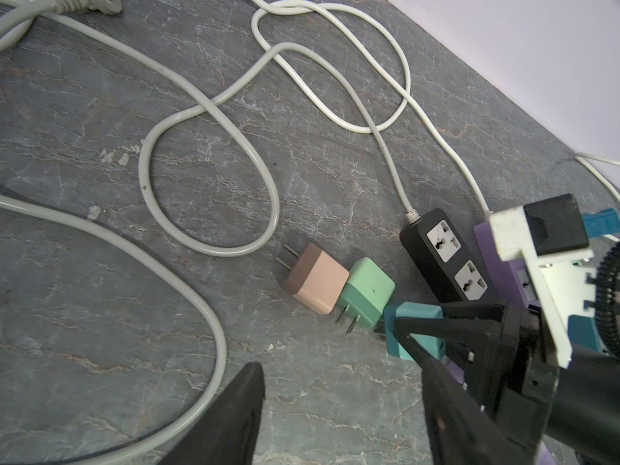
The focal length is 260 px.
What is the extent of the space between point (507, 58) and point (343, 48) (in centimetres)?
31.8

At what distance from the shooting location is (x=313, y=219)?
263 mm

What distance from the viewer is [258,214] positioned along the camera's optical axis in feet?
0.817

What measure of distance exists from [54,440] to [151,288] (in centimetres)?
9.0

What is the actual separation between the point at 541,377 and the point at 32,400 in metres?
0.296

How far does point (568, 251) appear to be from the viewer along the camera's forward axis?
0.442 ft

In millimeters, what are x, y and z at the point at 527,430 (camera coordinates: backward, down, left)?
(-130, 100, -117)

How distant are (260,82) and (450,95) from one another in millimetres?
301

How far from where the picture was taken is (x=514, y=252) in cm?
14.9

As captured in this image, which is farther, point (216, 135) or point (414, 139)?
point (414, 139)

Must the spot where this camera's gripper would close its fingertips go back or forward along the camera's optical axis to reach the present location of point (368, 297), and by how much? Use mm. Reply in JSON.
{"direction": "forward", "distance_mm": 132}

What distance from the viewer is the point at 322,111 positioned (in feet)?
0.979

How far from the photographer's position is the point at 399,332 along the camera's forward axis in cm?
20.9

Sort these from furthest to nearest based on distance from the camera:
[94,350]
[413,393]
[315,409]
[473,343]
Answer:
[413,393] > [315,409] > [94,350] > [473,343]

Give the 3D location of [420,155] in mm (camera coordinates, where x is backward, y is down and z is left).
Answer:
(-335, -97, -149)

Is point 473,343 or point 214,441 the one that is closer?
point 214,441

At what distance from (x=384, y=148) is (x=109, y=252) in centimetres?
27.2

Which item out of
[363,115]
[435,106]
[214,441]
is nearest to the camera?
[214,441]

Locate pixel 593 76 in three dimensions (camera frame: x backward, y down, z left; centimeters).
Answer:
(-39.5, -25.3, -49.1)

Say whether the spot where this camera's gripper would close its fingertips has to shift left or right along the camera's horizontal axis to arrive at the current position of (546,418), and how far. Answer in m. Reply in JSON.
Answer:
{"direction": "right", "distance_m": 0.116}

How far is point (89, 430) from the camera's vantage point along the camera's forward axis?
18.0cm

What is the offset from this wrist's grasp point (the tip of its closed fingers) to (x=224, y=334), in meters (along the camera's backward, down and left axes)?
(-0.119, 0.024, 0.075)

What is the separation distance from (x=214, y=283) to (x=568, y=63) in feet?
2.060

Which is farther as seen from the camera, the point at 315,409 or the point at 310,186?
the point at 310,186

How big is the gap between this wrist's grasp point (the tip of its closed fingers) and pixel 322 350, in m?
0.144

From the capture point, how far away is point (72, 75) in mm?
238

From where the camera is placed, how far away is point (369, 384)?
0.764 ft
